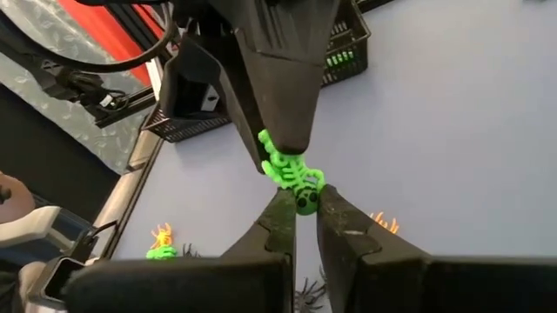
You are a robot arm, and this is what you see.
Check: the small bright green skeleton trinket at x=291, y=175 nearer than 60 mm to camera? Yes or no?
No
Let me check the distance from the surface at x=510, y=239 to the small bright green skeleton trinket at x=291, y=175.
176 mm
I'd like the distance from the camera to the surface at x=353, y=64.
368 mm
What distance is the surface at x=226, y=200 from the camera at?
337 mm
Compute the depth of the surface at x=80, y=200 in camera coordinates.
1920 mm
